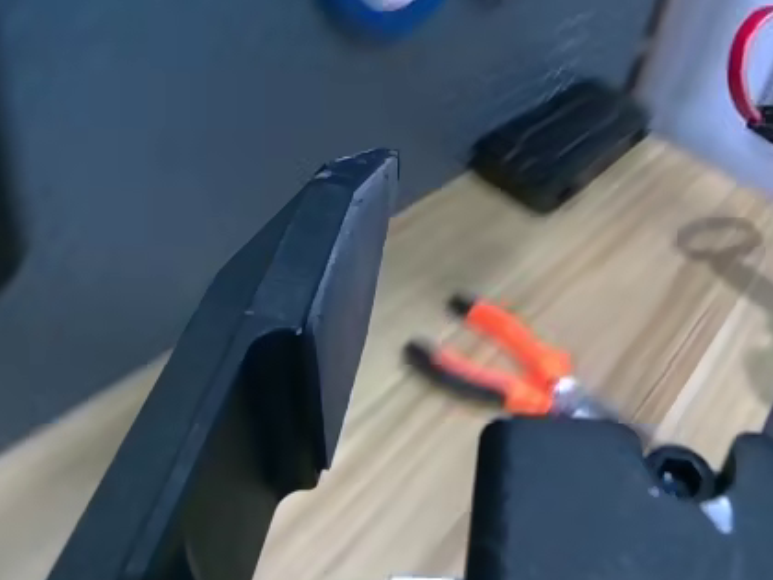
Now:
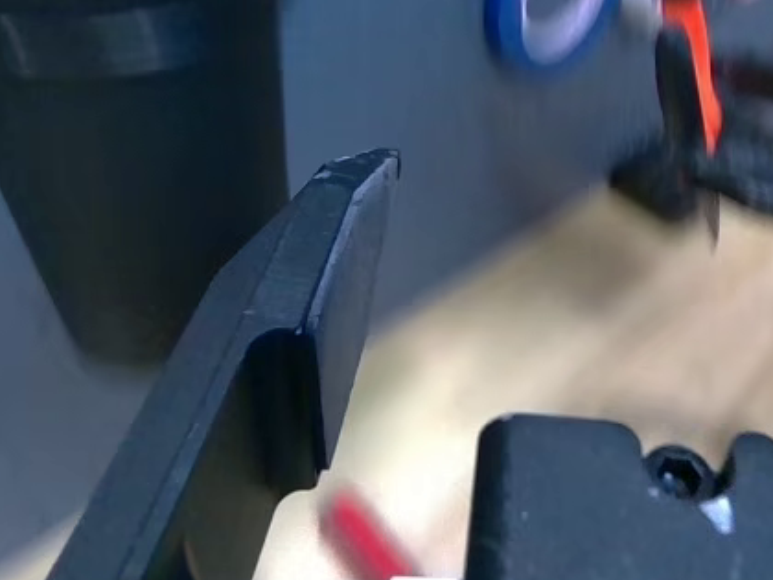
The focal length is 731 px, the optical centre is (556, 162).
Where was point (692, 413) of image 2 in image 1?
[553, 389]
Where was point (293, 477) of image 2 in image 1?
on the gripper
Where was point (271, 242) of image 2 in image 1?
on the gripper
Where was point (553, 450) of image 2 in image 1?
on the gripper
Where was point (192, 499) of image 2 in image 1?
on the gripper
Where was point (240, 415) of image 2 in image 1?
on the gripper
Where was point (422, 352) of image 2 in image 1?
hidden
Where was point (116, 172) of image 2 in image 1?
out of view
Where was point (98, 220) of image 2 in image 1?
out of view
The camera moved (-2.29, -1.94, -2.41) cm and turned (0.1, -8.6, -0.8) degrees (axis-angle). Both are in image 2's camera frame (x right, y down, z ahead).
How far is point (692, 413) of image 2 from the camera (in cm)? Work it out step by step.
In image 1: (553, 389)
Lens distortion: small
Corrected for the turn = (553, 389) rotated by (-0.1, 8.6, 0.8) degrees = (660, 393)
Parallax in x = 660 - 692 = -32 px
Pixels from centre = 660 - 556 = 104 px
Depth = (focal length × move right - pixels from centre × move ahead) / parallax = (731 × (-2.29) - 104 × (-2.41)) / (-32) = (-1673.99 - (-250.64)) / (-32) = -1423.35 / (-32) = 44.5 cm
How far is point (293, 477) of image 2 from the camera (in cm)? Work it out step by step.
In image 1: it moves with the camera, so can't triangulate
Depth by eye ≈ 9.0 cm
